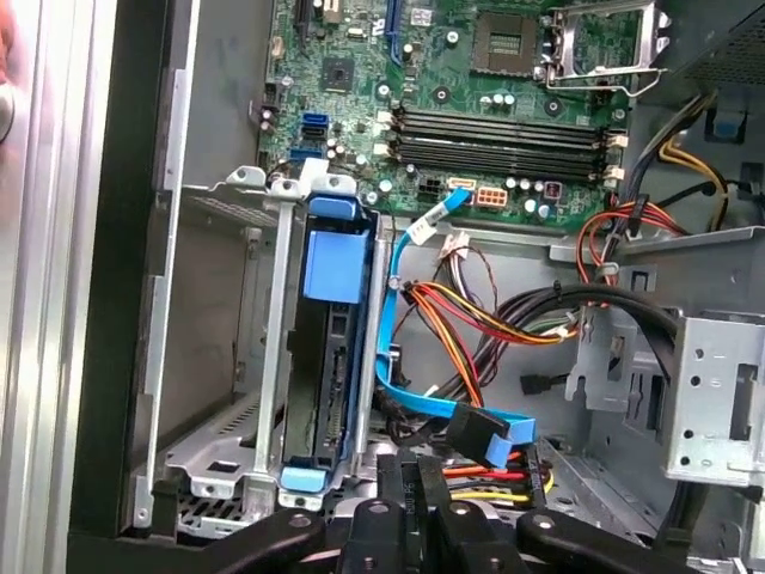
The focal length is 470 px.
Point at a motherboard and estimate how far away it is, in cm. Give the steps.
Pixel: (421, 96)
Edges: (266, 89), (626, 121)
Size in pixels = sqrt((626 - 266)^2 + (121 - 89)^2) = 361 px
Real size: about 24.2 cm
Depth = focal length * real size / size in pixels = 470 * 24.2 / 361 = 31.5 cm
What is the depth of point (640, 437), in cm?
25.7
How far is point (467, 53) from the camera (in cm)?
31.5
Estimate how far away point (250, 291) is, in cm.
33.8
